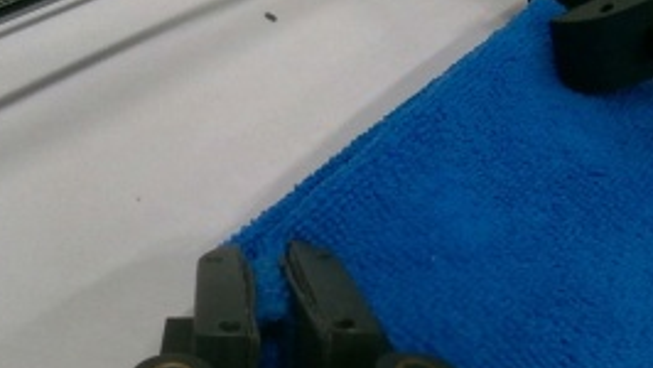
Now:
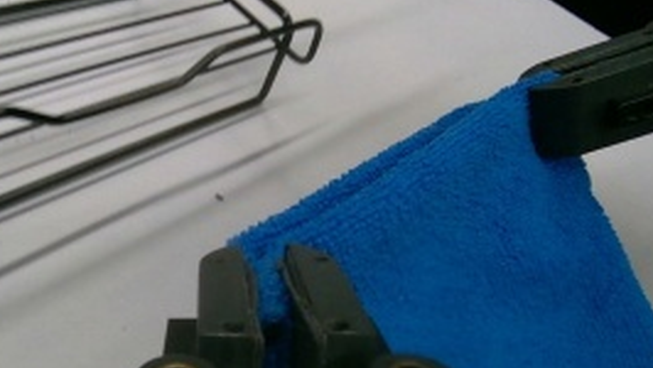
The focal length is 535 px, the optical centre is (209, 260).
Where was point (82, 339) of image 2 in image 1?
[78, 214]
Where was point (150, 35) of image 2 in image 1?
out of view
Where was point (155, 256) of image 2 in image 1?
[182, 98]
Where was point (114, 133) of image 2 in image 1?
out of view
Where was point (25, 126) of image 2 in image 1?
out of view
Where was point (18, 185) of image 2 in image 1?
out of view
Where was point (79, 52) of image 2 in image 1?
out of view
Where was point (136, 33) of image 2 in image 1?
out of view
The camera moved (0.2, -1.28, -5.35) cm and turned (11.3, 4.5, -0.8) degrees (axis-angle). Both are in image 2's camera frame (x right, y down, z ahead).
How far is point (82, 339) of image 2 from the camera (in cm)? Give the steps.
In image 1: (78, 214)
Lens distortion: small
Without the rotation = (78, 214) rotated by (-11.3, -4.5, 0.8) degrees = (32, 318)
Parallax in x = 32 − 82 = -50 px
Pixels from centre = 32 − 209 = -177 px
Depth = (focal length × move right − pixels from centre × move ahead) / parallax = (535 × 0.2 − (-177) × (-5.35)) / (-50) = (107 − 946.95) / (-50) = -839.95 / (-50) = 16.8 cm
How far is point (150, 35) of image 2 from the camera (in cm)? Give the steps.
In image 1: out of view, so can't triangulate
Estimated depth ≈ 27.3 cm
